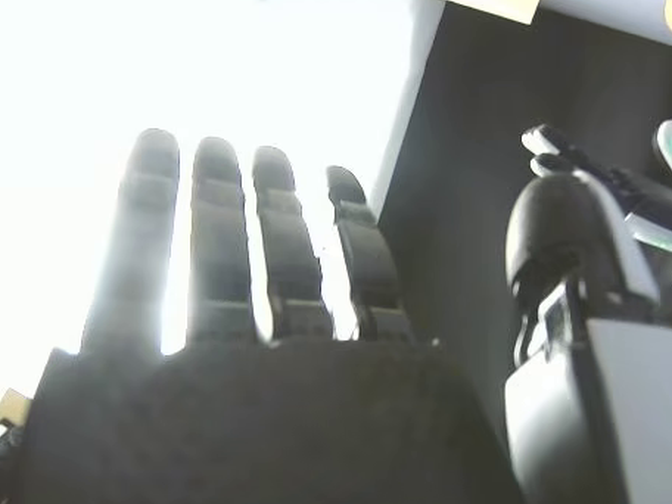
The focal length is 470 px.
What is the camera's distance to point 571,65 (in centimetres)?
82.0

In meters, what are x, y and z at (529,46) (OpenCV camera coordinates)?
(0.355, -0.378, 0.848)

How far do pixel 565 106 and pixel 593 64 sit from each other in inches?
3.29

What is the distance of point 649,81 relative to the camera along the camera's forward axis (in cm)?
76.0

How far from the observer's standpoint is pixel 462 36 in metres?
0.895

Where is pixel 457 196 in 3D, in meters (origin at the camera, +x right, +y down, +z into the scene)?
(0.254, -0.115, 0.971)

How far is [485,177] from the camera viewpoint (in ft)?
3.062

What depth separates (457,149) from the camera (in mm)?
952

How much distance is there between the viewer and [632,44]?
765 mm

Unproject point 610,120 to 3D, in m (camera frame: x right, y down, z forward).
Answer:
(0.489, -0.237, 0.801)

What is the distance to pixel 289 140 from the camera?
30.70 inches

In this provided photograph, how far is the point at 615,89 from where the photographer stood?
790 millimetres

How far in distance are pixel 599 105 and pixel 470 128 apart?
0.774 feet

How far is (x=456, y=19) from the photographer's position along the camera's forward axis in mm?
891
